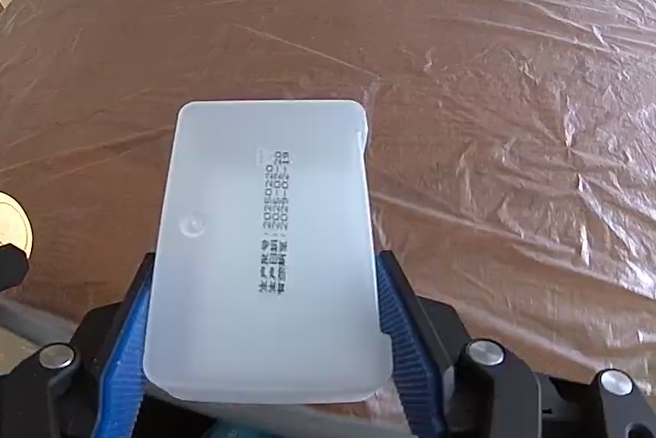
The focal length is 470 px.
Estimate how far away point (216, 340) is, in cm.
9.5
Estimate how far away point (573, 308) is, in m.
0.150
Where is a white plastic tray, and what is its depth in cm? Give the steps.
Position in the image: (267, 250)
Opposite edges: (156, 253), (375, 253)
Size in pixels = 375 - 156 = 219 px
Actual size: about 5.2 cm
Depth = focal length * actual size / size in pixels = 470 * 5.2 / 219 = 11.2 cm
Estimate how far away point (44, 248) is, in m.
0.226
